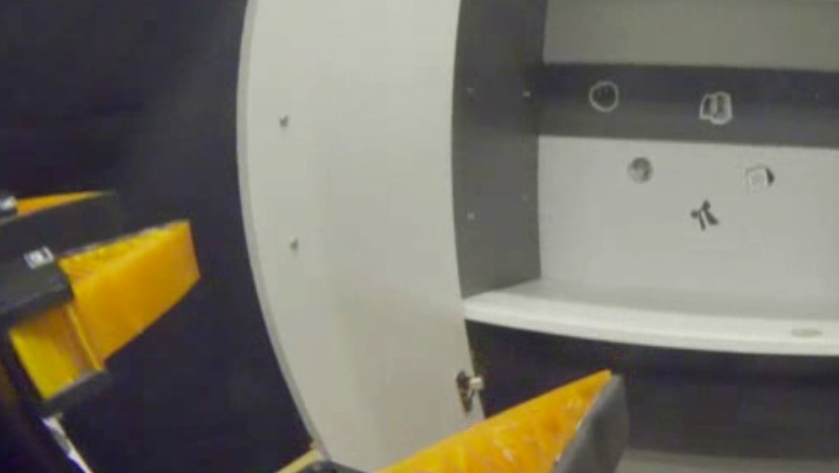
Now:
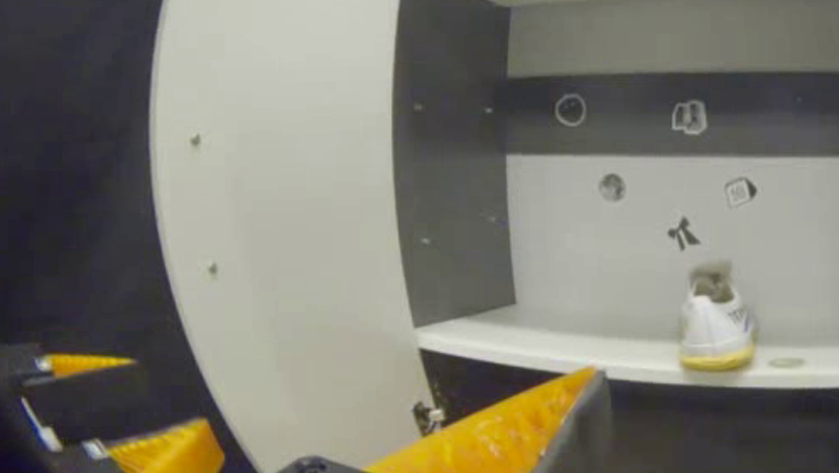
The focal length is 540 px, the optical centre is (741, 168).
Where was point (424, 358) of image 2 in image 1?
[468, 328]
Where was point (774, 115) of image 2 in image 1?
[793, 110]
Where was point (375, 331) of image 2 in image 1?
[427, 304]
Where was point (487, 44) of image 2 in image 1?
[526, 31]
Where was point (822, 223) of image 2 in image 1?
[833, 209]
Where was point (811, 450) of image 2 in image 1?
[818, 414]
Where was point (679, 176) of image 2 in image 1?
[703, 162]
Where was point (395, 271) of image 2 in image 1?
[448, 247]
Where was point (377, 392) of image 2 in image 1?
[425, 365]
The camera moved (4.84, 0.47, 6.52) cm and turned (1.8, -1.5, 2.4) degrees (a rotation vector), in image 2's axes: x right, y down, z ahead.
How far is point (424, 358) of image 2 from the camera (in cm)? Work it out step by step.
In image 1: (468, 328)
Lens distortion: too large to triangulate
Depth by eye ≈ 46.6 cm
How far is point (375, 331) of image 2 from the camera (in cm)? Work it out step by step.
In image 1: (427, 304)
Lens distortion: too large to triangulate
Depth by eye ≈ 39.9 cm
